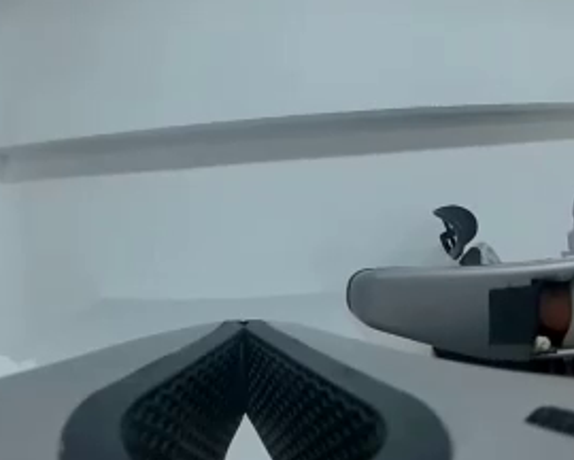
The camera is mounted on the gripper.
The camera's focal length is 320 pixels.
- which farther pixel 468,128 vs pixel 32,133: Pixel 468,128.
- depth reading for pixel 15,113: 1.13 m.
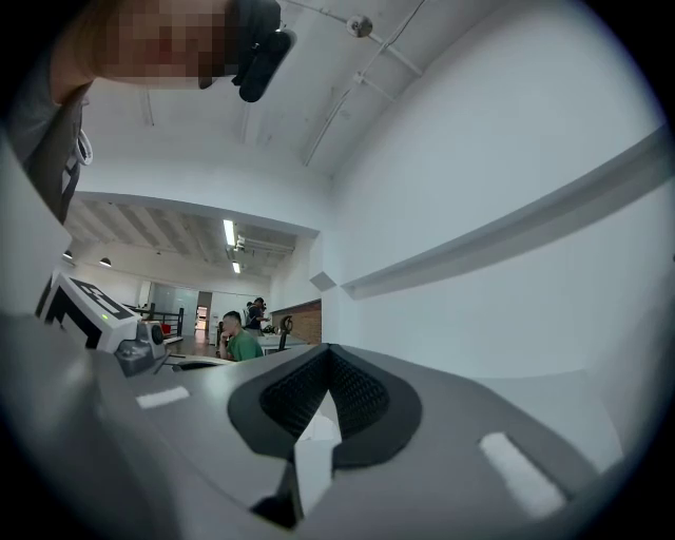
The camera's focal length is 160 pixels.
- which farther pixel 294,171 vs pixel 293,312: Pixel 293,312.
- depth reading for pixel 206,258: 5.25 m.
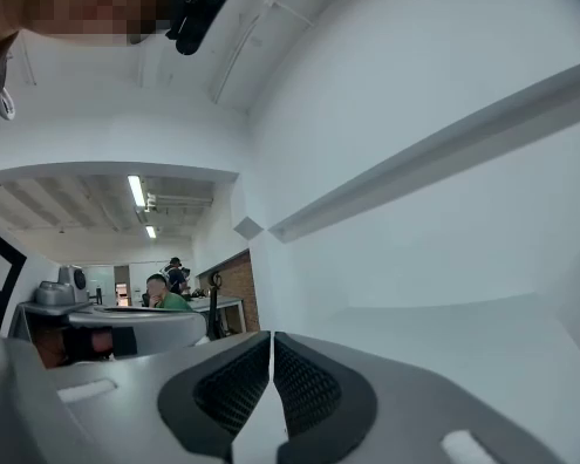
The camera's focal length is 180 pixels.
- which farther pixel 299,323 vs pixel 413,353: Pixel 299,323.
- depth reading for pixel 130,238: 4.76 m.
